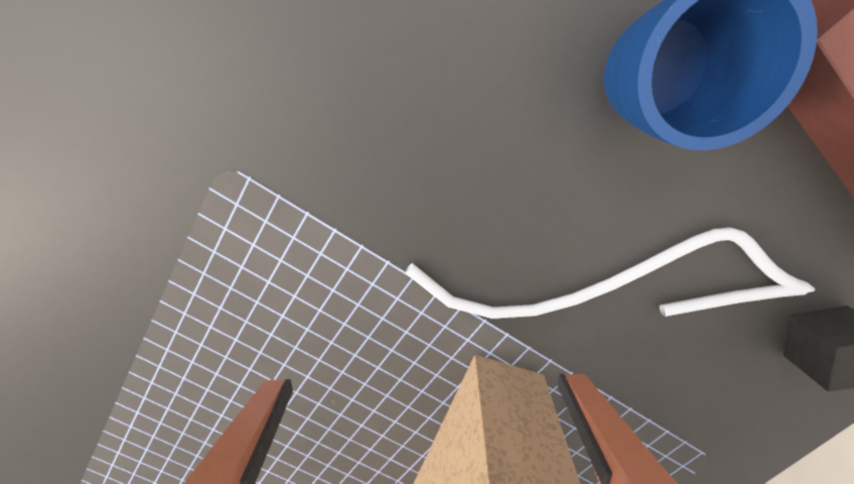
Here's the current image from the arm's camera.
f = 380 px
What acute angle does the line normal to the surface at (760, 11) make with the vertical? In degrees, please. 86 degrees.
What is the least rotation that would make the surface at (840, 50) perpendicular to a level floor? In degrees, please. 90 degrees.
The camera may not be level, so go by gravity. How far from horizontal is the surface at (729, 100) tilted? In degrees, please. 84 degrees.
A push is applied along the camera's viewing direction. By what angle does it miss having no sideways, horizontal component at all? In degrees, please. 23 degrees.
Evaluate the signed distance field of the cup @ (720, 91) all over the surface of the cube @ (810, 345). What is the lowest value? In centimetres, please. 11.0cm.
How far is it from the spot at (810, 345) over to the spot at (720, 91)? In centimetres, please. 12.5cm.
